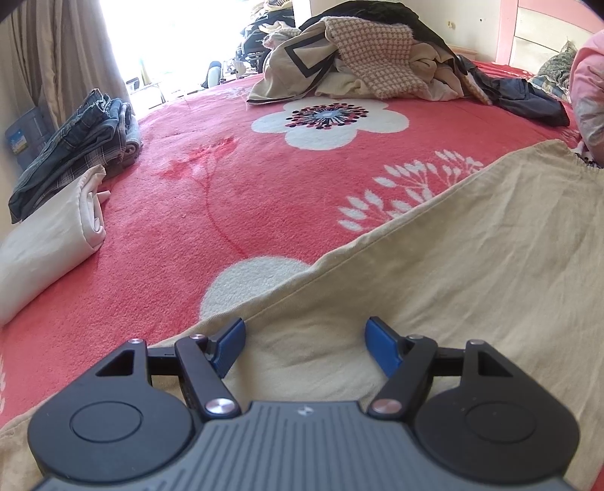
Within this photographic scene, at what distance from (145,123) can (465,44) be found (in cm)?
179.6

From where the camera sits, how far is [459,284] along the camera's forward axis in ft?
0.52

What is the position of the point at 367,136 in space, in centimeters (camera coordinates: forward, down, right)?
(33.0, -15.6, 8.1)

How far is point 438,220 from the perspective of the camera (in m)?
0.19

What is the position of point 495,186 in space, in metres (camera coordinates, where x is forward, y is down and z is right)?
(0.218, -0.070, 0.183)

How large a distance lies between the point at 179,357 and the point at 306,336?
7.4cm

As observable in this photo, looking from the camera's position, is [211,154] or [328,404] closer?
[328,404]

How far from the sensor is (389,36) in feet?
1.30

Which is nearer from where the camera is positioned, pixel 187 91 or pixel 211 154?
pixel 211 154

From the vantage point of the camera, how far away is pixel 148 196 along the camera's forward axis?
0.29 m

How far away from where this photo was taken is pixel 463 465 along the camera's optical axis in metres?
0.04

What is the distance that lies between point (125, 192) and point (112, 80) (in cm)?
140.6

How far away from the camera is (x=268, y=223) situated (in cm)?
23.1

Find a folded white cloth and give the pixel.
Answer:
(49,242)

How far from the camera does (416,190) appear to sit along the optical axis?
0.24m

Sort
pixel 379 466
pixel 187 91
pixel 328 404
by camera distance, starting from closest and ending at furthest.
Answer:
pixel 379 466 < pixel 328 404 < pixel 187 91

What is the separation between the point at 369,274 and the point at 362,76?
453 millimetres

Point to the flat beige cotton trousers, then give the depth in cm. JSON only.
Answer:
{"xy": [434, 272], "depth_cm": 16.6}

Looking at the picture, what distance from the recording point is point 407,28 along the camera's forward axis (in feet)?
1.25
